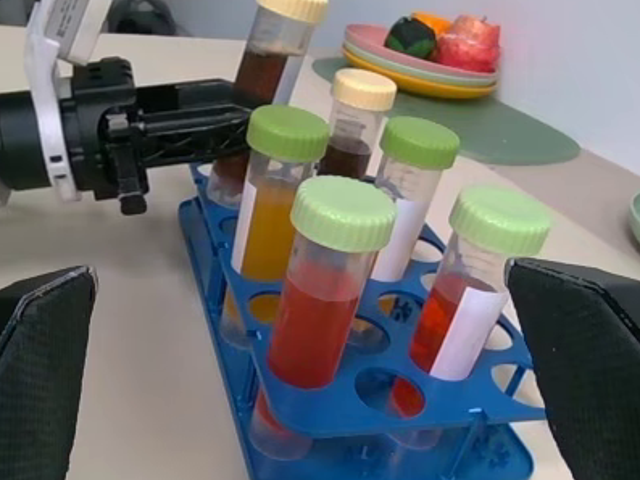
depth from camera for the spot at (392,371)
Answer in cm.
Estimated at 25.1 centimetres.

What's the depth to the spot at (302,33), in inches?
The depth is 11.9 inches.

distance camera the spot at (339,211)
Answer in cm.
Its depth is about 19.8 centimetres.

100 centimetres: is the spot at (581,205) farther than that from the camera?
Nope.

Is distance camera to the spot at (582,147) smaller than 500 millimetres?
Nope.

